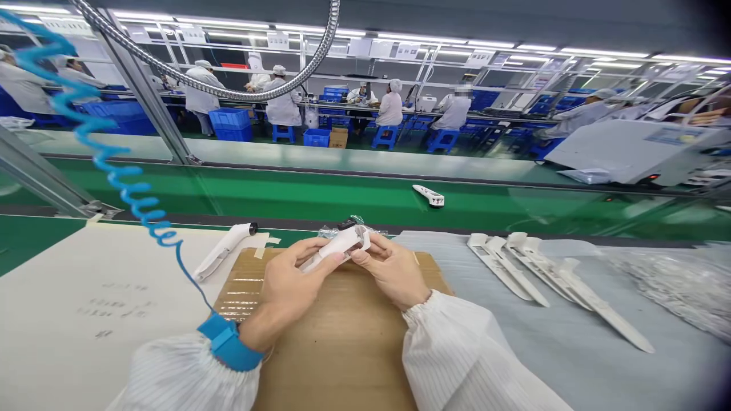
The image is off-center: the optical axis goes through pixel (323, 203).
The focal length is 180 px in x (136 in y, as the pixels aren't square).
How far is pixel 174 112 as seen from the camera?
4088mm

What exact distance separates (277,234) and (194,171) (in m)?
0.599

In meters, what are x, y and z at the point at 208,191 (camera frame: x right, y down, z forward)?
(-0.526, -0.072, 0.813)

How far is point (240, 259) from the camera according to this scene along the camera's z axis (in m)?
0.316

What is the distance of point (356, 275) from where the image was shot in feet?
0.982

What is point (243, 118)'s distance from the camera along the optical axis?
3026 millimetres

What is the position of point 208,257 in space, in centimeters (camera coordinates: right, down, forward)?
(-18.6, 11.5, 28.8)

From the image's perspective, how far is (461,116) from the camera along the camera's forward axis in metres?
2.964

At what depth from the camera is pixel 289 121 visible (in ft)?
9.969

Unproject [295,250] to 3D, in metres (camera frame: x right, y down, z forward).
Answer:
(-0.038, 0.084, 0.238)

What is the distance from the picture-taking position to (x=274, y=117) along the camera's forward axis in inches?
117.94

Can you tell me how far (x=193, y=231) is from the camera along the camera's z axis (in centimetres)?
36.0

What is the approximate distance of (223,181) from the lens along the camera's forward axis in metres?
0.769
